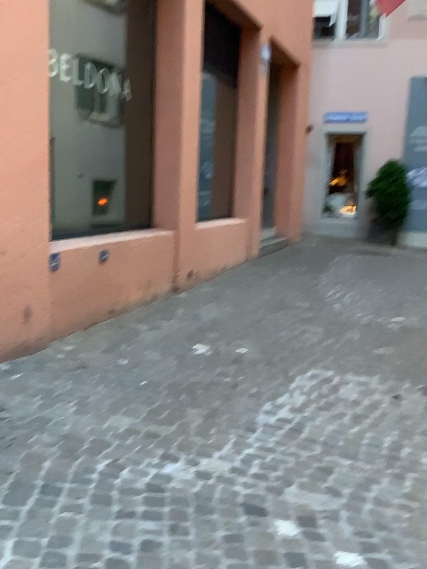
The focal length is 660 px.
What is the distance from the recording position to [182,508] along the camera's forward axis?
2.49 m

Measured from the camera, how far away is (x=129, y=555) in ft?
7.08

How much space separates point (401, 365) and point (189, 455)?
225cm

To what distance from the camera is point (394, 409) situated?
3862 mm

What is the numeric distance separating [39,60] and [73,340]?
180cm

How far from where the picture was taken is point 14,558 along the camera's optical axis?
206 centimetres

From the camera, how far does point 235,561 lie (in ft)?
7.23

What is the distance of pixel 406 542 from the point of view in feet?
8.03

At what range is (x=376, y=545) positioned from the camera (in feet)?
7.88

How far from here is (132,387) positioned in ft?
12.2

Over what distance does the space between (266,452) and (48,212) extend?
2106mm

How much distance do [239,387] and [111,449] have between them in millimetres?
1173

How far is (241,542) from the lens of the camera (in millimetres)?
2317

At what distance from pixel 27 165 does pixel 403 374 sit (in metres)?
2.80

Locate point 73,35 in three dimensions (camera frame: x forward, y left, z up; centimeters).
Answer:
(433, 92, 164)

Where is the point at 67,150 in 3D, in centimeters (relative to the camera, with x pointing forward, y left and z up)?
(439, 97, 89)

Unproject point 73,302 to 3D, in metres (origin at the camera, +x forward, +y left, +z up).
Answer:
(4.66, 0.98, -0.13)
